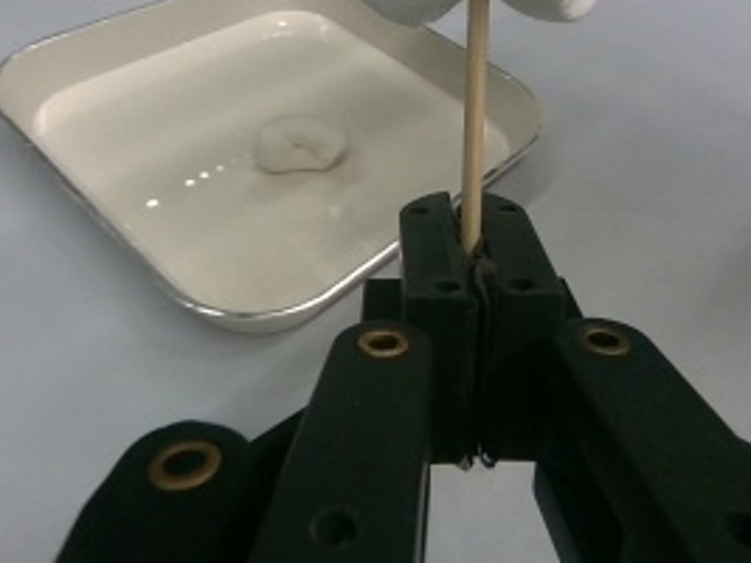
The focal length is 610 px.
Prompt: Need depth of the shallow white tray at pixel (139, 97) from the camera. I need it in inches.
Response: 9.0 in.

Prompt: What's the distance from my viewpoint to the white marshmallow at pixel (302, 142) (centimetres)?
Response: 21.8 cm.

